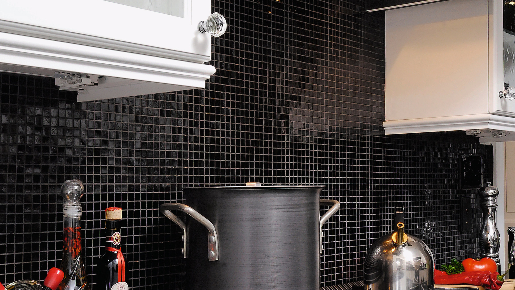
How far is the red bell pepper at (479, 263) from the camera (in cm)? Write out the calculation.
Opposite edges: (461, 263), (496, 265)
Physical size ≈ 11.0 cm
Apparent size = √((496 - 461)² + (265 - 263)²) = 35 px
Focal length ≈ 730 px
Distance from the camera = focal length · physical size / apparent size = 730 · 11.0 / 35 = 229.4 cm
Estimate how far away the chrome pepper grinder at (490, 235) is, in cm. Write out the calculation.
Opposite edges: (497, 188), (498, 273)
Physical size ≈ 31.7 cm
Apparent size = √((498 - 497)² + (273 - 188)²) = 85 px
Distance from the camera = focal length · physical size / apparent size = 730 · 31.7 / 85 = 272.2 cm
